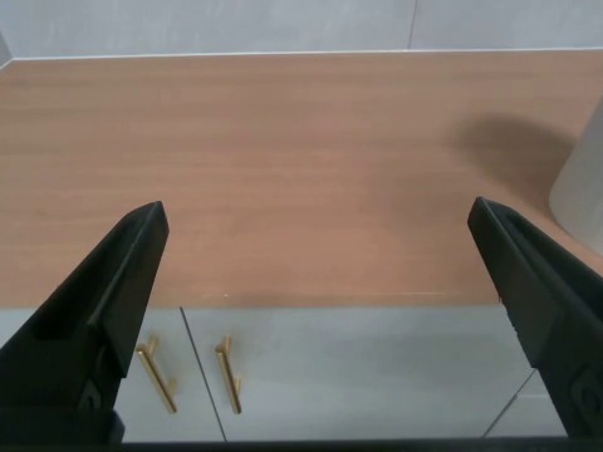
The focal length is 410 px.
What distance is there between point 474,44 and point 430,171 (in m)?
0.46

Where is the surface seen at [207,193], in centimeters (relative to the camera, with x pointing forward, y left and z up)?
(47.4, 10.9, 3.8)

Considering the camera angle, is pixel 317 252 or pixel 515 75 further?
pixel 515 75

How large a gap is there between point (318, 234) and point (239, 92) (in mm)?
362

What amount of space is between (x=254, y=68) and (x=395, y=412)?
2.055 ft

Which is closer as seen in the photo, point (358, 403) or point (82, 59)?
point (358, 403)

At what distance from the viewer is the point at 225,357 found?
0.41 meters

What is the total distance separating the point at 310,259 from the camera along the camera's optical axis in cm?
39.8

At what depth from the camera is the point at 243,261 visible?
15.53 inches

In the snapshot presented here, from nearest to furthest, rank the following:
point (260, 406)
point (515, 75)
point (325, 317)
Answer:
point (325, 317)
point (260, 406)
point (515, 75)

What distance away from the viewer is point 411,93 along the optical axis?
67.3 cm

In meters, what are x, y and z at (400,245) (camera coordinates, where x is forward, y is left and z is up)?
(0.413, -0.100, -0.020)

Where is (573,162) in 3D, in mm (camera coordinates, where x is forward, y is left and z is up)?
(418, -279, 65)

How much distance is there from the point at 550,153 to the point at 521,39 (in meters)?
0.40

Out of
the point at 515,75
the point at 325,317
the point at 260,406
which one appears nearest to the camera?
the point at 325,317

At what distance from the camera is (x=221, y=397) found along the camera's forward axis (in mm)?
520

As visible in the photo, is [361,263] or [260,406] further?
[260,406]

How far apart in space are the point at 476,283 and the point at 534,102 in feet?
1.40

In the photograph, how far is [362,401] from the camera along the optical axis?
0.55m

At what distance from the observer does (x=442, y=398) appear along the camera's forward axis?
55.6cm

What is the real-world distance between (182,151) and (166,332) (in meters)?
0.25

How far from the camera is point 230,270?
1.268 feet

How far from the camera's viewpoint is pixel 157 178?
49.5cm
